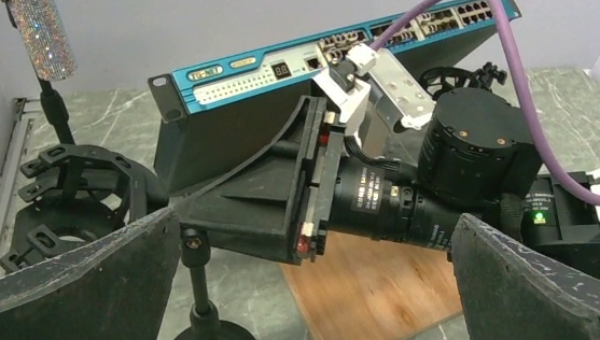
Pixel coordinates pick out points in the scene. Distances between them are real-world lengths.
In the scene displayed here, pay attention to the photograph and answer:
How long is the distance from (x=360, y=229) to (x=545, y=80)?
842 mm

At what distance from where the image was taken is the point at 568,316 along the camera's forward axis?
0.073m

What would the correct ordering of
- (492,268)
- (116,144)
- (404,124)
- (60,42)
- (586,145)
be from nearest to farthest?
(492,268)
(404,124)
(60,42)
(116,144)
(586,145)

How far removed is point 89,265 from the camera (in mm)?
100

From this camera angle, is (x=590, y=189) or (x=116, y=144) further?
(x=116, y=144)

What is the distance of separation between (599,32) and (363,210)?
3.105 ft

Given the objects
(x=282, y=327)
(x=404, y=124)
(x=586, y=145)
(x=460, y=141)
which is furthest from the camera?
(x=586, y=145)

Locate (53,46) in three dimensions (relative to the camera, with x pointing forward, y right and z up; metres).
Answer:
(0.480, -0.246, 0.123)

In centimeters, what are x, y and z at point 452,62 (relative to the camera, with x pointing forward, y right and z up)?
(65.2, 22.0, 15.4)

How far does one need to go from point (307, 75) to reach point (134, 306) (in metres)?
0.359

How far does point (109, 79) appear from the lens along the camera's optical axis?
818 mm

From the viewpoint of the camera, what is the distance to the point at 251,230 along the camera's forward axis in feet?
0.964

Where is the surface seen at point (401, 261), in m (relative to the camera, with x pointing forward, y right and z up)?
(0.609, 0.135, -0.122)

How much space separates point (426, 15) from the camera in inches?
20.35

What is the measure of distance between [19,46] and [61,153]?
0.563m

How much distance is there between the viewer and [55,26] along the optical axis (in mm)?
472

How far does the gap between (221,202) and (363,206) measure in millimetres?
94

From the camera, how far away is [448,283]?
59.2 centimetres

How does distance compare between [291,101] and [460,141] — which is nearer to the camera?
[460,141]

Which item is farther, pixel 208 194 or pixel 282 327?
pixel 282 327

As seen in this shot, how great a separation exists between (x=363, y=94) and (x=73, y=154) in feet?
0.675

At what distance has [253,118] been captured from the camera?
0.491 m

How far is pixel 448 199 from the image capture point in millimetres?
289
